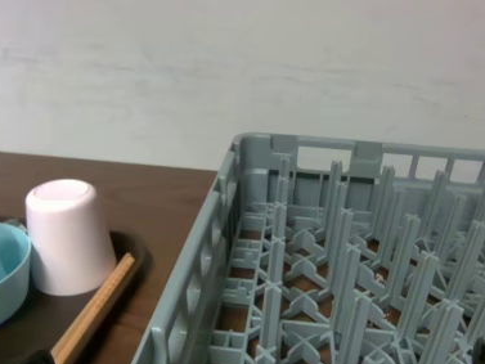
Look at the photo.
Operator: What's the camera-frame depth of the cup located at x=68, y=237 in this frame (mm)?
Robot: About 338 mm
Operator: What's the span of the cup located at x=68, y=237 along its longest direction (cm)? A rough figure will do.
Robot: About 10 cm
